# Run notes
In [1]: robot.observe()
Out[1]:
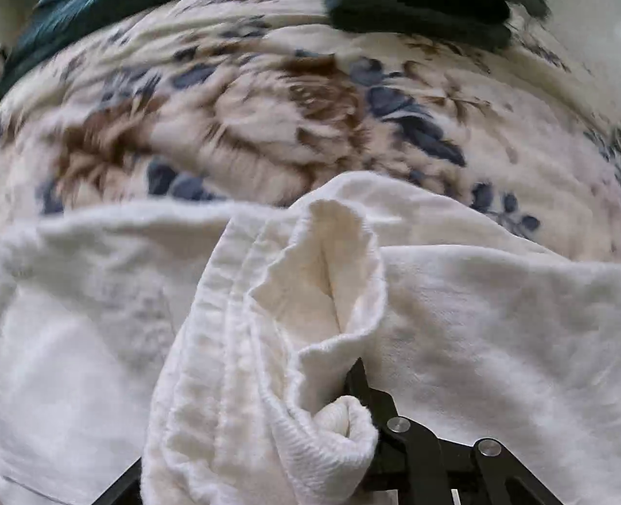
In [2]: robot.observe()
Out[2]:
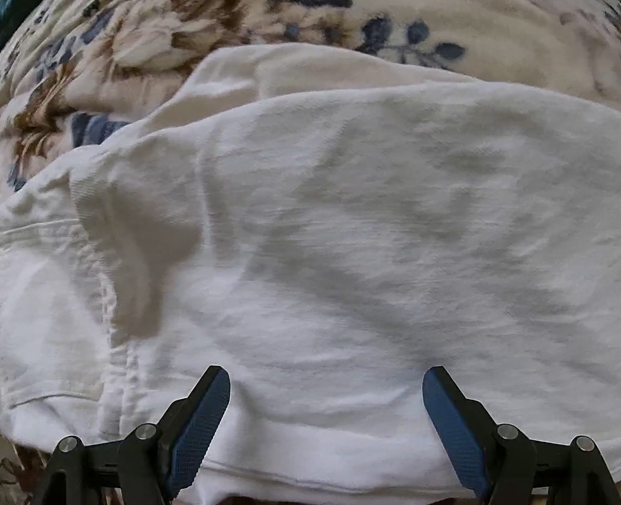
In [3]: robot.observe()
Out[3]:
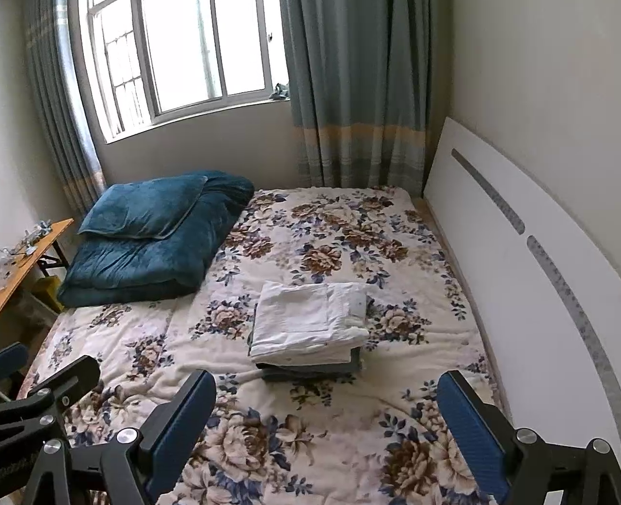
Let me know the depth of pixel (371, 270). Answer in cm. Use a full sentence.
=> The camera's distance to pixel (371, 270) comes out to 128.7 cm.
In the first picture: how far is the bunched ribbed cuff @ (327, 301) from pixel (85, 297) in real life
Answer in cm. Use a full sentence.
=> The distance of pixel (85, 297) from the bunched ribbed cuff @ (327, 301) is about 12.9 cm.
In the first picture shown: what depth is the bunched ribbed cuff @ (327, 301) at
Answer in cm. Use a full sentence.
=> Measured from the camera, the bunched ribbed cuff @ (327, 301) is 11.3 cm away.
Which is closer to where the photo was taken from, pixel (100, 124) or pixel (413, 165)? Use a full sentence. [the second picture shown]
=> Looking at pixel (100, 124) and pixel (413, 165), the camera sits closer to pixel (413, 165).
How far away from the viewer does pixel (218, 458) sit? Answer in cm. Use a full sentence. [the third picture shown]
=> The estimated depth of pixel (218, 458) from the camera is 67.2 cm.
